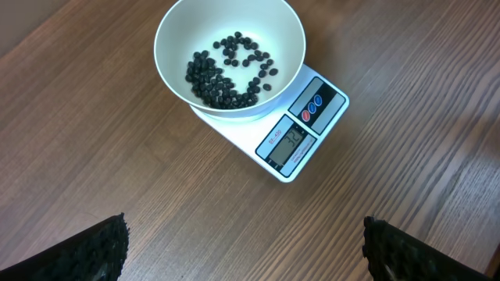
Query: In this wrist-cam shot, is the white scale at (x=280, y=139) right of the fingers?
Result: Yes
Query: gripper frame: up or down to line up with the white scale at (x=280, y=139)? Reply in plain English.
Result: Shift down.
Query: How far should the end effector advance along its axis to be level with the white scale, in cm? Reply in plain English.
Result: 23.1 centimetres along the approach axis.
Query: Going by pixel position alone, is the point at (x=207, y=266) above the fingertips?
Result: No.
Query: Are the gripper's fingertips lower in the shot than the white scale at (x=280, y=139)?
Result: Yes.
